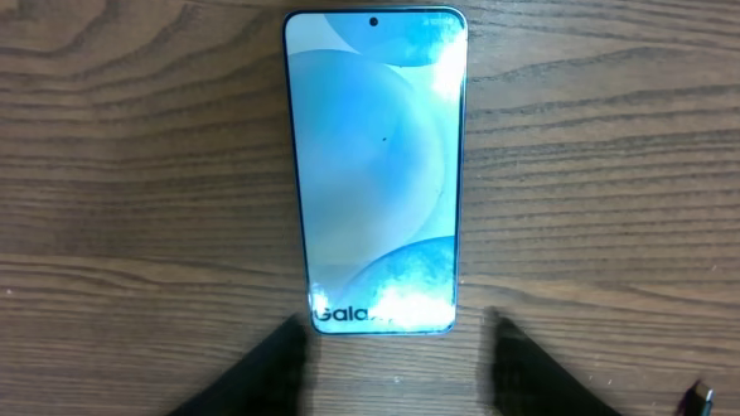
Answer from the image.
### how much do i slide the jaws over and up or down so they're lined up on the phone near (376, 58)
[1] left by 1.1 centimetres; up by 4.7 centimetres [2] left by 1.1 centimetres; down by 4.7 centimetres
[1]

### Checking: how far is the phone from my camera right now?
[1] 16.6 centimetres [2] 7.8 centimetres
[1]

